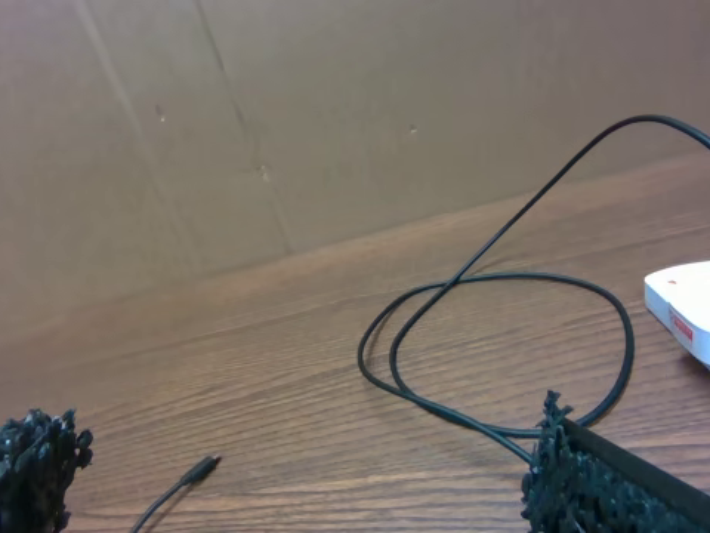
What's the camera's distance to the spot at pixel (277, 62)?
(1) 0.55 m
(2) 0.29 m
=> 1
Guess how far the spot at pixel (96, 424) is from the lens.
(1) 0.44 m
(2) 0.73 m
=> 1
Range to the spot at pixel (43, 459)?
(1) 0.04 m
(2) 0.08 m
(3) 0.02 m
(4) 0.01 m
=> 2
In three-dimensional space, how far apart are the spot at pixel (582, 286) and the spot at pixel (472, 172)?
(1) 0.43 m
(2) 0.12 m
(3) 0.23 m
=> 3
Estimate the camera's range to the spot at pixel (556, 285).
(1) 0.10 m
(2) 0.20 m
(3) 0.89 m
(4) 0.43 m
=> 4
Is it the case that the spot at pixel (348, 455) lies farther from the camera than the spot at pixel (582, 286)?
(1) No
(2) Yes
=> 1
